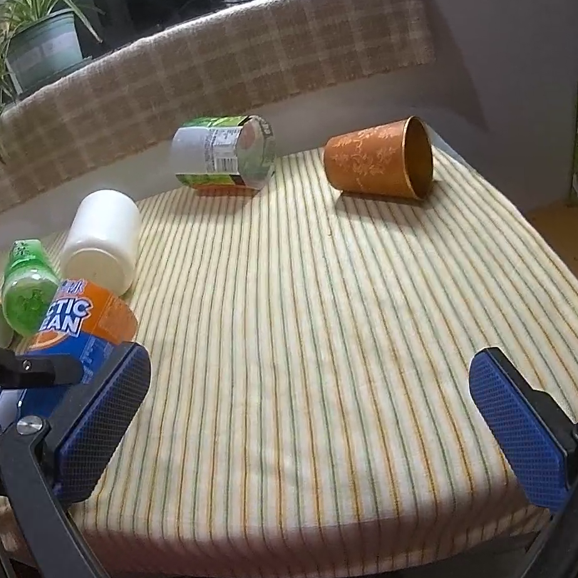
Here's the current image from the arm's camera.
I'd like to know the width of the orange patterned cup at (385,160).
Close to 60mm.
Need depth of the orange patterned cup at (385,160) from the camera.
Approximately 305mm.
